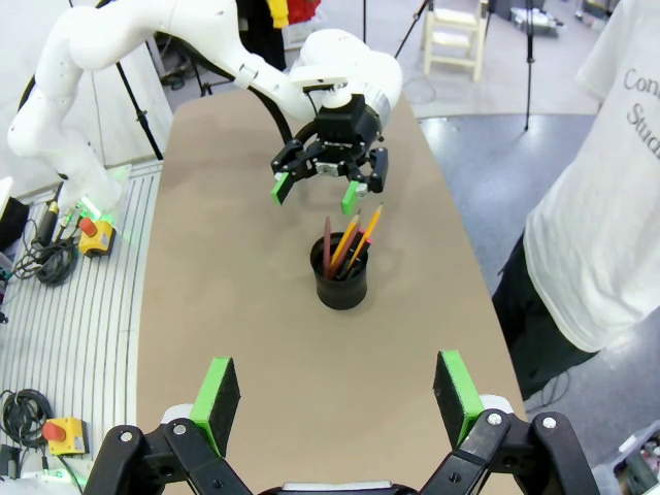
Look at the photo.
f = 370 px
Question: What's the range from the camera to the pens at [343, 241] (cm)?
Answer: 53.3 cm

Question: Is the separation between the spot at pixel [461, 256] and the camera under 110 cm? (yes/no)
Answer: Yes

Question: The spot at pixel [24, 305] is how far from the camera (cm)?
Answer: 78.0 cm

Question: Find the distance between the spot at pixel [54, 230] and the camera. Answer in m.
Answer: 0.896 m

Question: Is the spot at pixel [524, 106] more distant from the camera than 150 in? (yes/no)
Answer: No

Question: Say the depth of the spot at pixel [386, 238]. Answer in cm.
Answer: 65.7 cm

